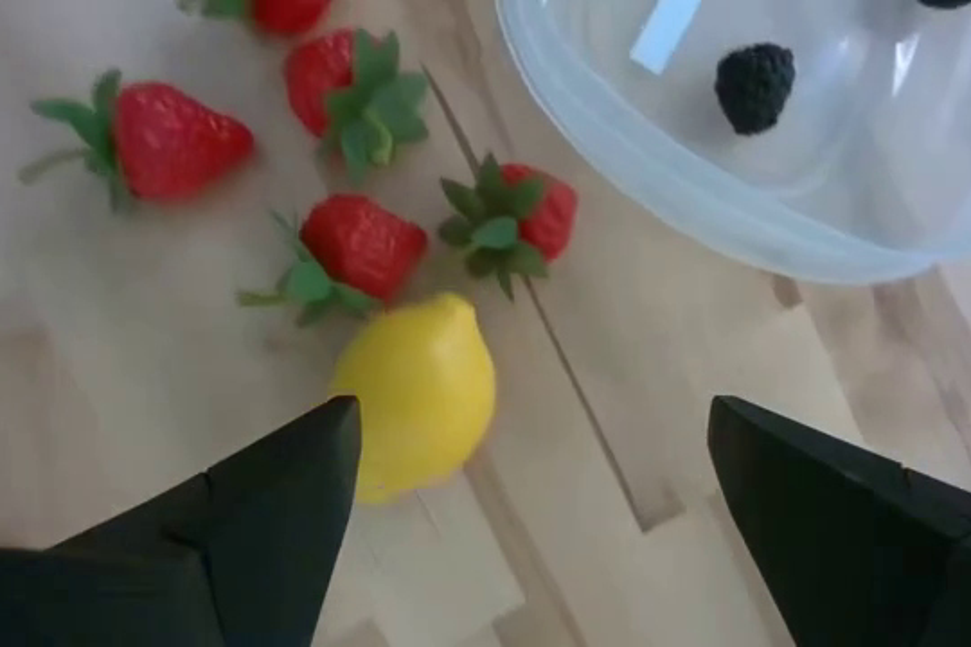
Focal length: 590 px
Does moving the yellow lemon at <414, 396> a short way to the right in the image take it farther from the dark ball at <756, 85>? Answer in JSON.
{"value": "no"}
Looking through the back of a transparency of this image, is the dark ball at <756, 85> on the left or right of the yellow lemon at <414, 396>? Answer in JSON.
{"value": "left"}
